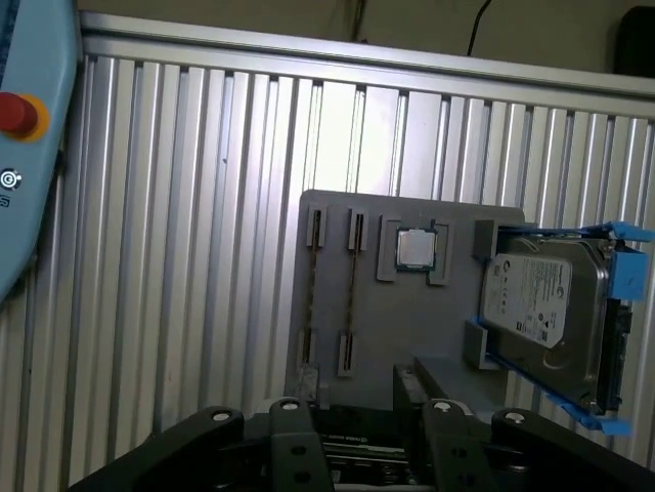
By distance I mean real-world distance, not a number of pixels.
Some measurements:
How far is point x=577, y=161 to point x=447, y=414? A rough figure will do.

36 cm.

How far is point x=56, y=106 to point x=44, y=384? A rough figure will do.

24 cm.

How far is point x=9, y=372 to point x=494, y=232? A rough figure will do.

44 cm.

